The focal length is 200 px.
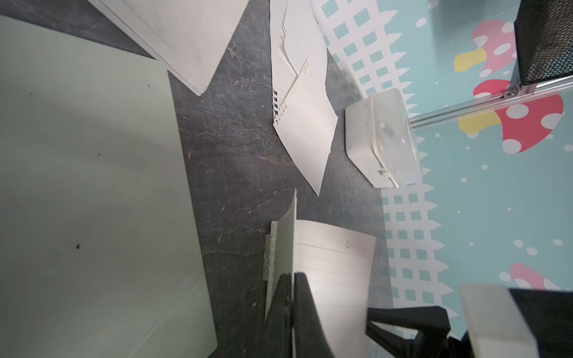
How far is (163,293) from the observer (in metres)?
0.140

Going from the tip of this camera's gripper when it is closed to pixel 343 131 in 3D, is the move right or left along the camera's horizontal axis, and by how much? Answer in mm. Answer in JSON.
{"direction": "right", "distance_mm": 133}

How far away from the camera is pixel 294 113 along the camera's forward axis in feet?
1.038

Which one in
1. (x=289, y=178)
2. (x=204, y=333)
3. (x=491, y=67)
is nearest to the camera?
(x=204, y=333)

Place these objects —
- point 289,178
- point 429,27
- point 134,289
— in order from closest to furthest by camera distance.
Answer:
point 134,289 < point 289,178 < point 429,27

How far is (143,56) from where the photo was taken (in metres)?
0.154

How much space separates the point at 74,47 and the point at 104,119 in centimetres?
4.2

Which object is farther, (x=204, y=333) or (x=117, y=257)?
(x=204, y=333)

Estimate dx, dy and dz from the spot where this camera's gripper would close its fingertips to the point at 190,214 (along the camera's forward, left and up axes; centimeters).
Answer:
(6.8, 8.1, 2.0)

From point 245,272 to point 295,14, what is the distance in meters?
0.415

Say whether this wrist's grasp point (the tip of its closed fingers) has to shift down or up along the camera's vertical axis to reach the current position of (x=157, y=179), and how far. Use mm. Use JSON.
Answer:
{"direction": "up", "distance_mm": 47}

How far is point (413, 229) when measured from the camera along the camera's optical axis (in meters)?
0.702

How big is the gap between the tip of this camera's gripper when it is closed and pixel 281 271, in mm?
15

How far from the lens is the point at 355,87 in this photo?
64.2 cm

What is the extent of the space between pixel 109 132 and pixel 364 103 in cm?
48.2

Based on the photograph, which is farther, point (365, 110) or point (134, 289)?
point (365, 110)

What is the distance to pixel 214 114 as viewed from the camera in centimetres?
19.8

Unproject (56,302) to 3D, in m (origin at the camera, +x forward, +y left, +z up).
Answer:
(0.103, 0.119, -0.062)

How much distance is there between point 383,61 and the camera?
22.03 inches

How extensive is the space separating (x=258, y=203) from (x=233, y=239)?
47mm

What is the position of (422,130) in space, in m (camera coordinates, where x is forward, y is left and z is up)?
(0.773, -0.513, 0.157)

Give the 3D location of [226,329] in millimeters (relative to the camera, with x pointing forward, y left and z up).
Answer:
(173, 54, -127)

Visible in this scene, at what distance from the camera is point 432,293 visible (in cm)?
62.4

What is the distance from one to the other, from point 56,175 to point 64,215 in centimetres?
2.1

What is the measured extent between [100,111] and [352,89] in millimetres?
608

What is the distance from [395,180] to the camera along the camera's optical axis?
1.834 feet

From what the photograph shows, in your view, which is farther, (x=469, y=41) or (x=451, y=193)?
(x=451, y=193)
